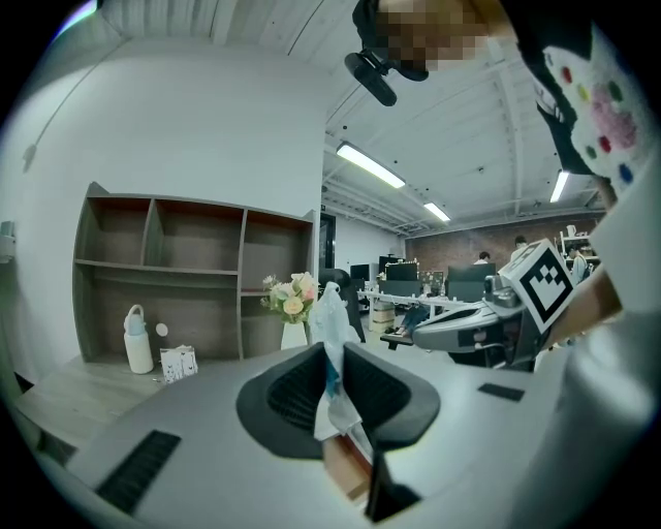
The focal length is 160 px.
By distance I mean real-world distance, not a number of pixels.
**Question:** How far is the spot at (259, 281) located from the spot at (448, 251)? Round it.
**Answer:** 507 centimeters.

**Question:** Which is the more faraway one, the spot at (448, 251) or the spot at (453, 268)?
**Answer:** The spot at (448, 251).

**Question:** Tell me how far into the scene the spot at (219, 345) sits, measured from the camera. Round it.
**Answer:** 48 centimeters.

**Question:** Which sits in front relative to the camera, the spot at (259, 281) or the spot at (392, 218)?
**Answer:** The spot at (259, 281).

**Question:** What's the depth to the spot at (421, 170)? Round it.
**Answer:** 215 centimeters.

